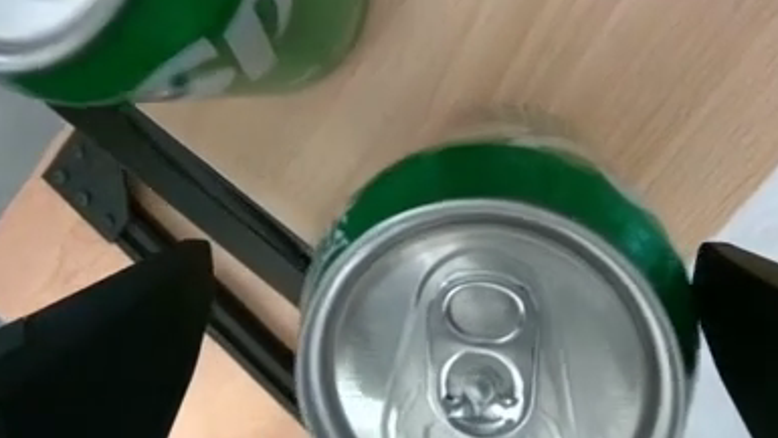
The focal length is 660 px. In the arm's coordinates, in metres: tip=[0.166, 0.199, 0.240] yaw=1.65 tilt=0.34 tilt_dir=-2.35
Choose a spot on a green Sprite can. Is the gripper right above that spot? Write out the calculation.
Green Sprite can: at (496, 348)
Spot straight below the gripper: (444, 284)
Offset right in the picture ≈ 0.010 m
Offset up in the picture ≈ -0.003 m
Picture right, in the arm's axes = (cos(yaw), sin(yaw)) = (cos(1.65), sin(1.65)) = (-0.079, 0.997)
Picture up, in the arm's axes = (-sin(yaw), cos(yaw)) = (-0.997, -0.079)
Move = offset right * picture right + offset up * picture up = 0.010 * (-0.079, 0.997) + (-0.003) * (-0.997, -0.079) = (0.002, 0.010) m
Target = tip + move = (0.166, 0.199) + (0.002, 0.010) = (0.168, 0.209) m
Length of the move = sqrt(0.002^2 + 0.010^2) = 0.010 m
Lined up (within 0.02 m)? 0.010 < 0.02, so yes
